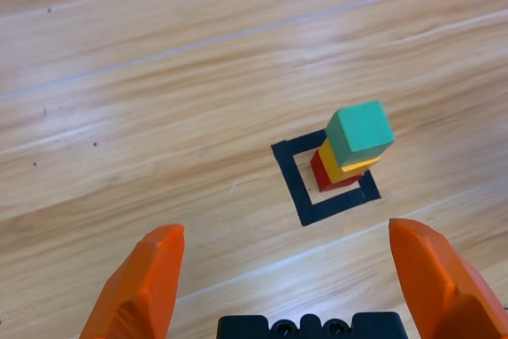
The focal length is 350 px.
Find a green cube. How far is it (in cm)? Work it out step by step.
Location: (359, 133)
Edge pixels: (330, 144), (387, 121)
Size in pixels = √((387 − 330)² + (144 − 121)²) = 61 px
Physical size ≈ 5.2 cm
Depth = focal length × physical size ÷ size in pixels = 350 × 5.2 ÷ 61 = 29.8 cm
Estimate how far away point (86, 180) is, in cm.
38.1
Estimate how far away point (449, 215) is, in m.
0.412
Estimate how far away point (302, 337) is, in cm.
8.0
